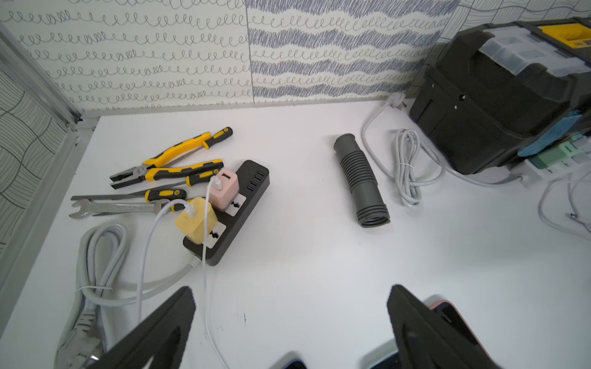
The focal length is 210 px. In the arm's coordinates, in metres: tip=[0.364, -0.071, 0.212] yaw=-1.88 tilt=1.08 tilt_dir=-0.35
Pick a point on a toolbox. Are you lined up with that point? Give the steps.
Toolbox: pixel (503, 97)
Going straight down, the gripper lands at: (281, 320)
Error right in the picture ≈ 0.330 m
Error up in the picture ≈ 0.262 m
Picture right, in the arm's axes = (cos(yaw), sin(yaw)) = (cos(-1.88), sin(-1.88)) = (-0.304, -0.953)
Picture up, in the arm's axes = (-sin(yaw), cos(yaw)) = (0.953, -0.304)
Move = error right × picture right + error up × picture up = 0.330 × (-0.304, -0.953) + 0.262 × (0.953, -0.304) = (0.149, -0.394) m
Target = tip + move = (0.364, -0.071) + (0.149, -0.394) = (0.513, -0.465) m
Distance to move = √(0.149² + (-0.394)²) = 0.421 m
Lined up (within 0.02 m)? 0.421 ≥ 0.02, so no
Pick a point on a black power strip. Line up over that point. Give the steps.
Black power strip: pixel (253, 173)
Going straight down, the gripper lands at: (281, 320)
Error right in the picture ≈ -0.051 m
Error up in the picture ≈ 0.190 m
Picture right, in the arm's axes = (cos(yaw), sin(yaw)) = (cos(-1.88), sin(-1.88)) = (-0.304, -0.953)
Picture up, in the arm's axes = (-sin(yaw), cos(yaw)) = (0.953, -0.304)
Move = error right × picture right + error up × picture up = -0.051 × (-0.304, -0.953) + 0.190 × (0.953, -0.304) = (0.197, -0.009) m
Target = tip + move = (0.364, -0.071) + (0.197, -0.009) = (0.561, -0.080) m
Distance to move = √(0.197² + (-0.009)²) = 0.197 m
Lined up already (within 0.02 m)? 0.197 ≥ 0.02, so no
